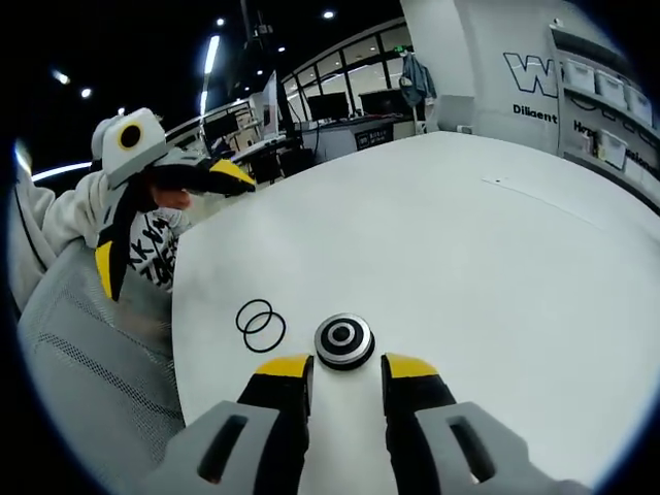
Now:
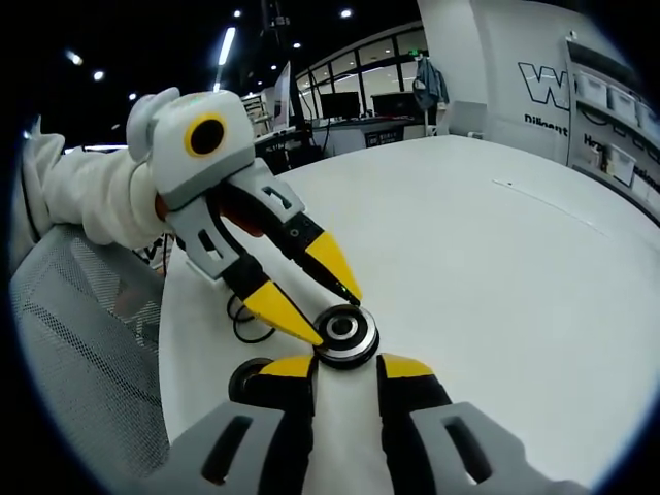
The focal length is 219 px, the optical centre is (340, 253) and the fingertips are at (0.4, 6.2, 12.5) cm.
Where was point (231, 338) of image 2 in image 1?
[243, 349]
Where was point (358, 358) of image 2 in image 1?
[356, 361]
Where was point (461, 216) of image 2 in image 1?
[452, 219]
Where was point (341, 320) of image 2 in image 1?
[340, 327]
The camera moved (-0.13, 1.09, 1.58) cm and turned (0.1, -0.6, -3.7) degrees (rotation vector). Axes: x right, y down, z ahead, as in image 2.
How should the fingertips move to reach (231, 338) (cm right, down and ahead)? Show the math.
Match in image 1: (243, 349)
Lens distortion: too large to triangulate
Estimated depth ≈ 15.1 cm
Right of the camera ≈ -8.8 cm
Down from the camera ≈ 6.8 cm
From the fingertips = (right, down, depth) - fingertips = (-8.8, 6.8, 15.1) - (0.4, 6.2, 12.5) = (-9.2, 0.6, 2.6) cm
Is that point where the fingertips would close? no
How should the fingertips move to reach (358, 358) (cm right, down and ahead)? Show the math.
Match in image 1: (356, 361)
Lens distortion: small
Corrected for the turn = (356, 361) rotated by (-0.1, 0.6, 3.7) degrees = (351, 362)
Disparity in x = 351 - 358 = -7 px, too small to triangulate
Estimated depth ≈ 11.6 cm
Right of the camera ≈ 1.0 cm
Down from the camera ≈ 6.1 cm
From the fingertips = (right, down, depth) - fingertips = (1.0, 6.1, 11.6) - (0.4, 6.2, 12.5) = (0.6, -0.1, -0.9) cm
Is that point where the fingertips would close? yes
